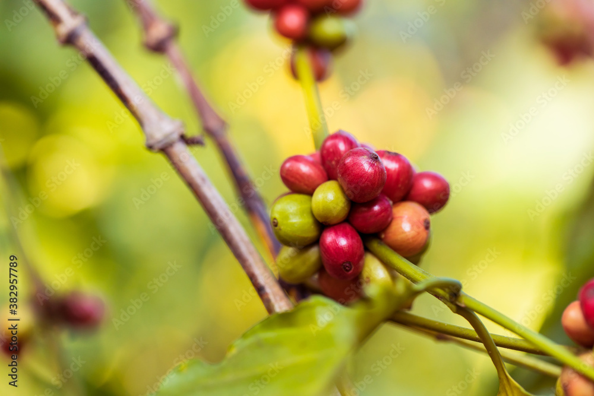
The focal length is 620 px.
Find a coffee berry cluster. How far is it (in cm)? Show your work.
Pixel: (350, 214)
Opposite edges: (277, 259), (436, 173)
Apparent span = √((436 − 277)² + (259 − 173)²) = 181 px
True span ≈ 4.8 cm
Depth = focal length × true span / apparent span = 620 × 4.8 / 181 = 16.4 cm
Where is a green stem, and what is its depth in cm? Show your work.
Pixel: (462, 332)
Opposite edges: (392, 316), (545, 354)
Apparent span = √((545 − 392)² + (354 − 316)²) = 158 px
True span ≈ 3.9 cm
Depth = focal length × true span / apparent span = 620 × 3.9 / 158 = 15.3 cm
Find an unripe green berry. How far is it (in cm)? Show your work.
Pixel: (294, 221)
Opposite edges: (283, 196), (306, 245)
Apparent span = √((306 − 283)² + (245 − 196)²) = 54 px
True span ≈ 1.4 cm
Depth = focal length × true span / apparent span = 620 × 1.4 / 54 = 16.1 cm
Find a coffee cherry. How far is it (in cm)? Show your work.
Pixel: (341, 251)
Opposite edges: (336, 224), (347, 279)
Apparent span = √((347 − 336)² + (279 − 224)²) = 56 px
True span ≈ 1.4 cm
Depth = focal length × true span / apparent span = 620 × 1.4 / 56 = 15.5 cm
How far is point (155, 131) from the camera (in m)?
0.176
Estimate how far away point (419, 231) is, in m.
0.162
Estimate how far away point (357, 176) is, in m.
0.151
